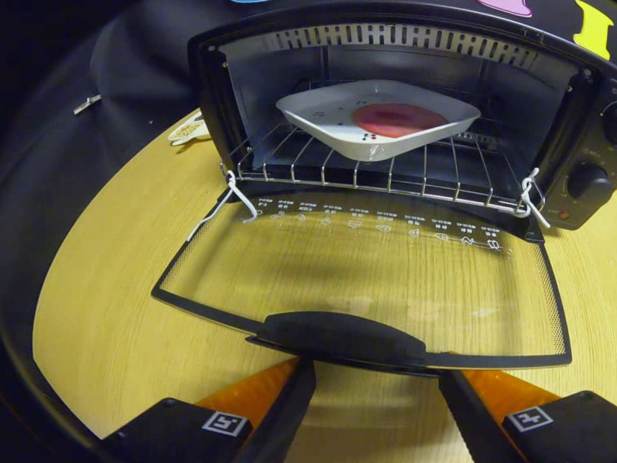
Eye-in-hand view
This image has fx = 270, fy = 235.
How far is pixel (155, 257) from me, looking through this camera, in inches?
8.9 in
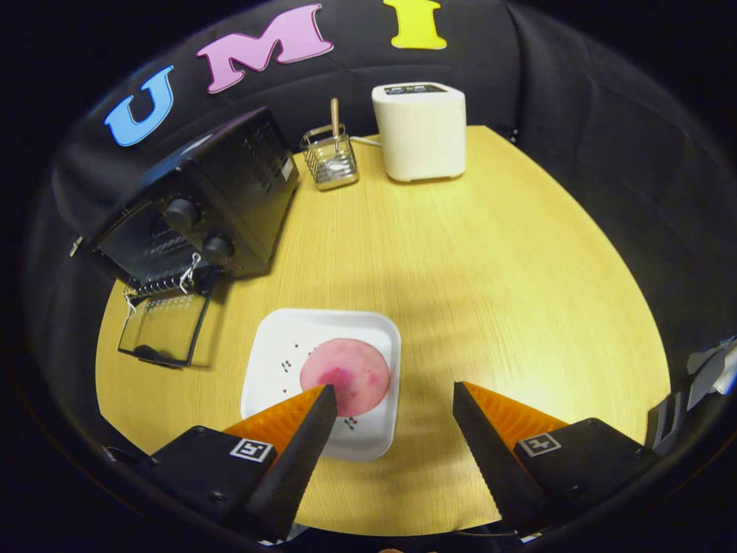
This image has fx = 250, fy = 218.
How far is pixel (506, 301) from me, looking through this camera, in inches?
8.4 in
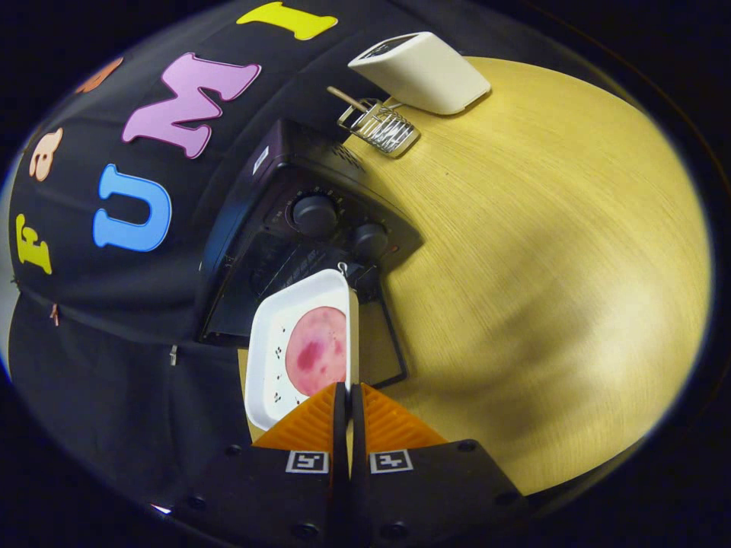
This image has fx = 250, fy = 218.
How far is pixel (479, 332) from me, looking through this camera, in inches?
8.1 in
